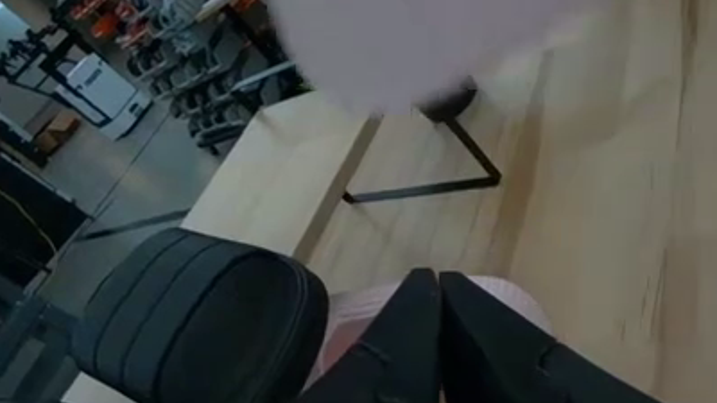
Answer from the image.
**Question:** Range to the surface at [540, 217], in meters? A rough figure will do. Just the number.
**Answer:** 0.45

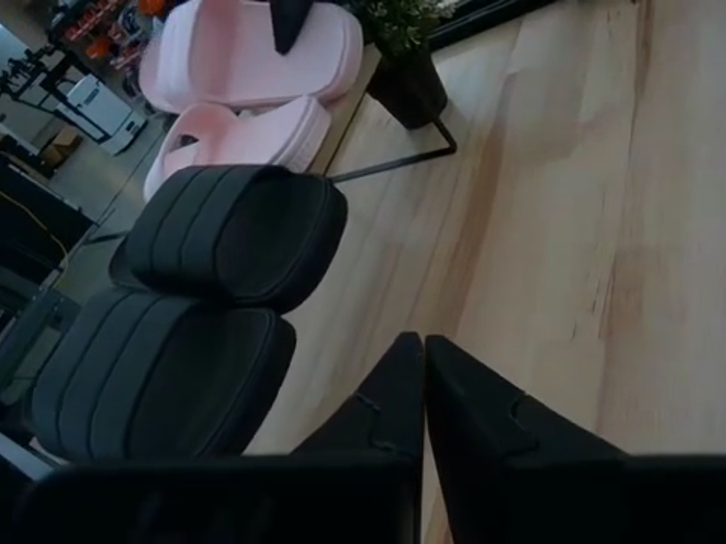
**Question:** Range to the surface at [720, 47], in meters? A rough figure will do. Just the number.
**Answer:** 0.40

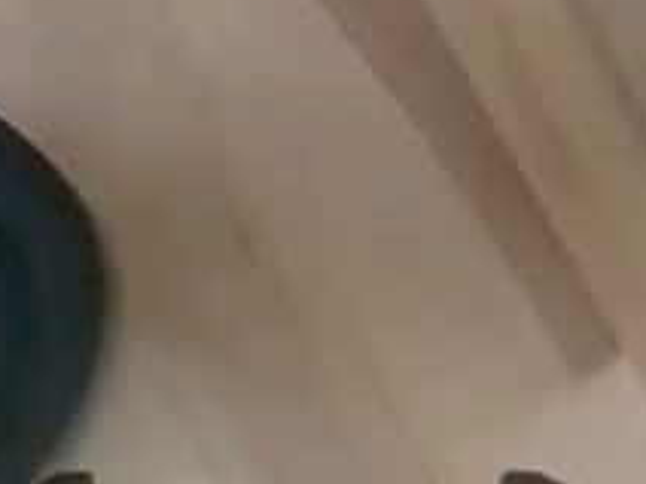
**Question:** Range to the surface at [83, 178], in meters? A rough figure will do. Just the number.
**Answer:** 0.21

